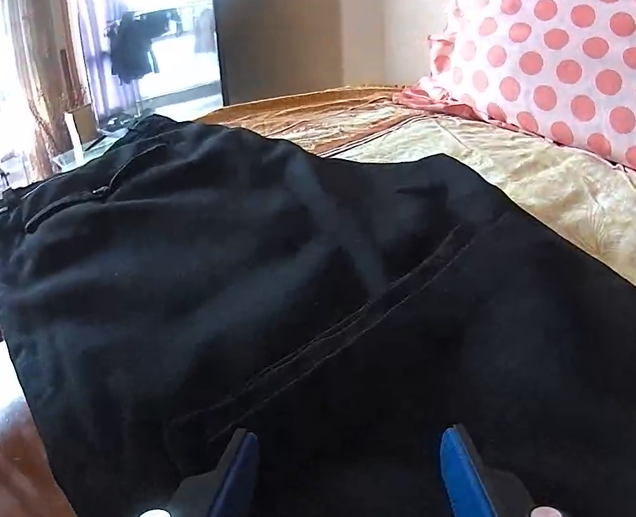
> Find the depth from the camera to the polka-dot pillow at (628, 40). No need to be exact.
30 cm.
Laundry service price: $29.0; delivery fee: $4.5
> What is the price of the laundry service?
$29.0
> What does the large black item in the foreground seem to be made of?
It seems to be made of woven fabric, with visible stitched seams.
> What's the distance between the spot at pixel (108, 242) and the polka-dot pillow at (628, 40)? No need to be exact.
49 cm.
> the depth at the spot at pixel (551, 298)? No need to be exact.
15 cm.
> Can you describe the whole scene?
A black garment with stitched seams lies across the foreground, with two blue-tipped gripper fingers at the bottom edge. Behind it is a bed with a shiny cream and golden-brown cover and a pillow with pink dots. Bright light comes in at the upper left, near some curtains and a dark hanging item.
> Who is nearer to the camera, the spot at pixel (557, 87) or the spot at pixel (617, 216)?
The spot at pixel (617, 216).
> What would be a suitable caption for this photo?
A gripper reaches toward a dark garment spread out in a sunlit bedroom.
